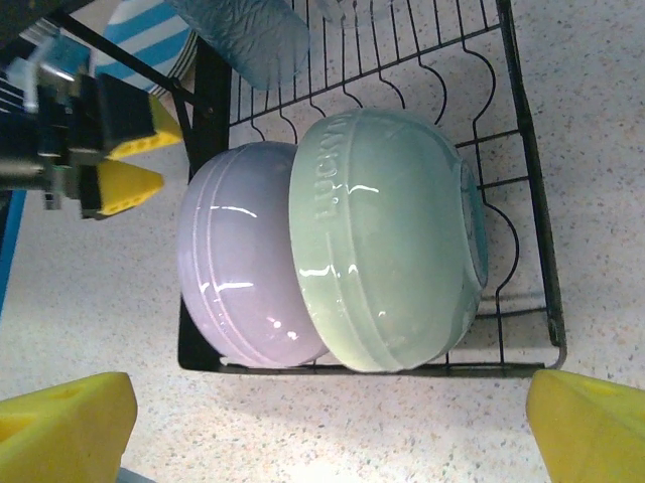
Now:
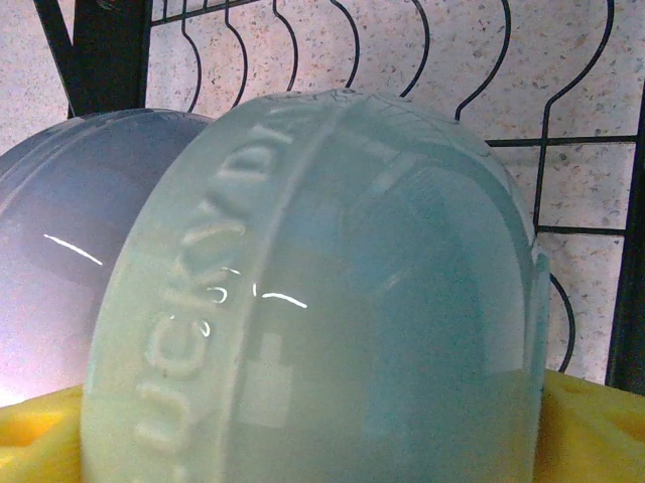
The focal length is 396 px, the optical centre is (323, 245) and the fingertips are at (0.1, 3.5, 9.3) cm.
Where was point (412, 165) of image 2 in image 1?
[401, 127]
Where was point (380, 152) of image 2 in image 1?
[386, 122]
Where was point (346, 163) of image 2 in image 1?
[370, 128]
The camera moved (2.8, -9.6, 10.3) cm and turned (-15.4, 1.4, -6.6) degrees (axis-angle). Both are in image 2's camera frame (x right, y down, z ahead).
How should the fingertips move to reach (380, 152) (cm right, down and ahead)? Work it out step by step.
Match in image 1: (386, 122)
Lens distortion: small
With the camera's turn undone = (386, 122) rotated by (15.4, -1.4, 6.6) degrees = (406, 1)
Disparity in y = 1 - 152 = -151 px
Pixels from centre = 1 - 245 = -244 px
Depth = (focal length × move down - pixels from centre × move ahead) / disparity = (396 × (-9.6) - (-244) × 10.3) / (-151) = (-3801.6 - (-2513.2)) / (-151) = -1288.4 / (-151) = 8.5 cm
Right of the camera = (x - centre x) × depth / focal length = (380 - 323) × 8.5 / 396 = 1.2 cm
Down from the camera = (y - centre y) × depth / focal length = (152 - 245) × 8.5 / 396 = -2.0 cm
From the fingertips = (right, down, depth) - fingertips = (1.2, -2.0, 8.5) - (0.1, 3.5, 9.3) = (1.1, -5.5, -0.8) cm
Would the fingertips close on that exact spot? no
